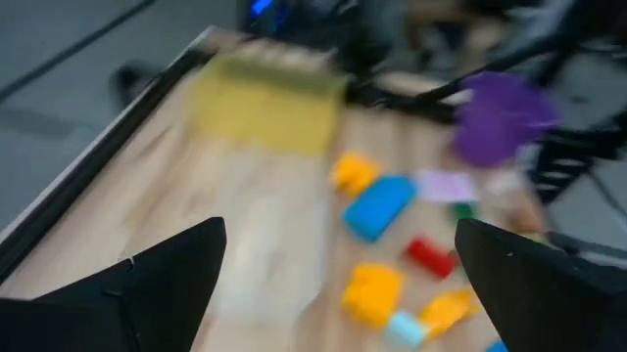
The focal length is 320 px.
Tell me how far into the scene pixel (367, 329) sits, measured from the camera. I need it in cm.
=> 37.1cm
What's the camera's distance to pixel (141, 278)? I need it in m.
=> 0.064m
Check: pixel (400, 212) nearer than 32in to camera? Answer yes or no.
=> yes
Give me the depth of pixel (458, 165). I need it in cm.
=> 62.0cm
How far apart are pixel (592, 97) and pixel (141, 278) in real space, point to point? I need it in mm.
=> 3926mm
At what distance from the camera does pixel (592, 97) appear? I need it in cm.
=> 290.3cm
